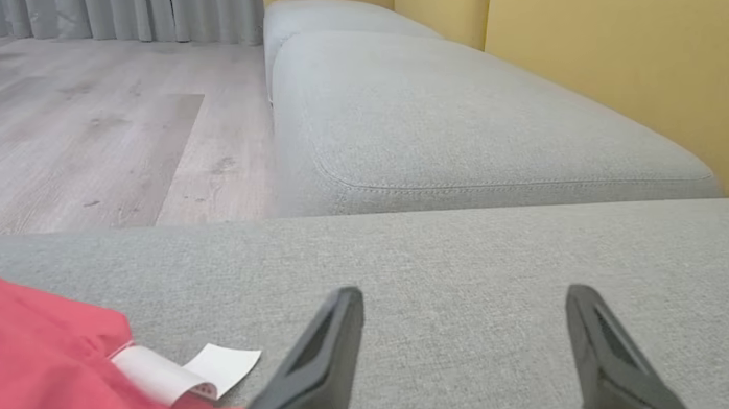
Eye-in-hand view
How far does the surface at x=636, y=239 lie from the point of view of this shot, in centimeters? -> 32.9 centimeters.
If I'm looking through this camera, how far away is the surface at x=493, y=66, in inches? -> About 43.2 inches from the camera.
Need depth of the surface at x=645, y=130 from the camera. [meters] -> 0.722 meters, roughly.
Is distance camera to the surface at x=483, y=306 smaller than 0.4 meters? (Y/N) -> Y
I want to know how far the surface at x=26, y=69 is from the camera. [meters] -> I'd estimate 2.560 meters.
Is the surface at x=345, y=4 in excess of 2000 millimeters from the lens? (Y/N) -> Y
